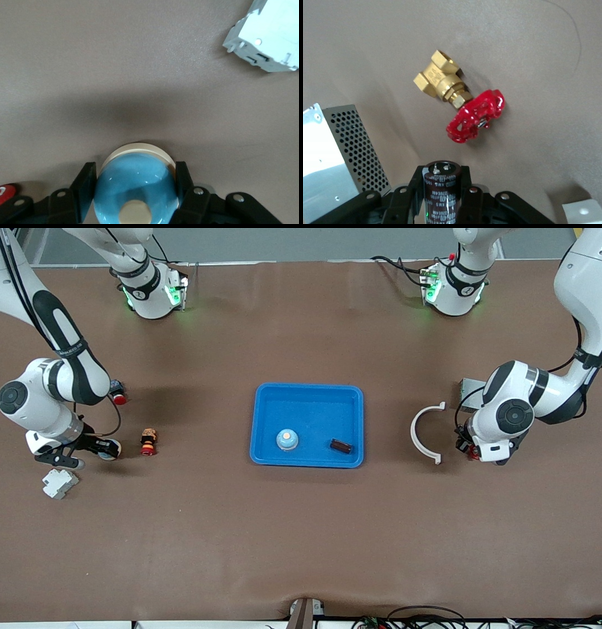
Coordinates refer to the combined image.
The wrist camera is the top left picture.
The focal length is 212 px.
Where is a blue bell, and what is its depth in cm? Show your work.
Location: (135, 195)
Opposite edges: (97, 183), (175, 183)
Size in the image = 175 - 97 = 78 px
True size: about 5.2 cm
Distance = focal length * true size / size in the image = 212 * 5.2 / 78 = 14.1 cm
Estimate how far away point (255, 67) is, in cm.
16.0
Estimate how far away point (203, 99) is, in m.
0.164
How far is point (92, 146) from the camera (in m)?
0.171
